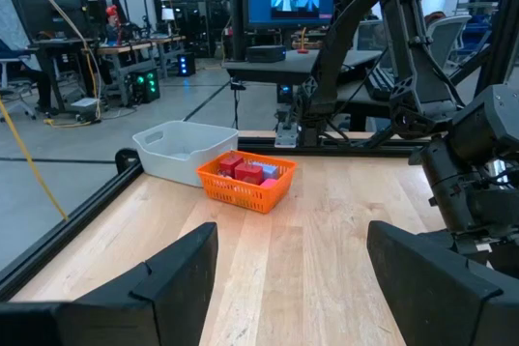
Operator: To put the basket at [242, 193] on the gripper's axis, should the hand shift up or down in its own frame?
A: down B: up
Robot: A
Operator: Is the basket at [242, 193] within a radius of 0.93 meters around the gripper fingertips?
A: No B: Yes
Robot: B
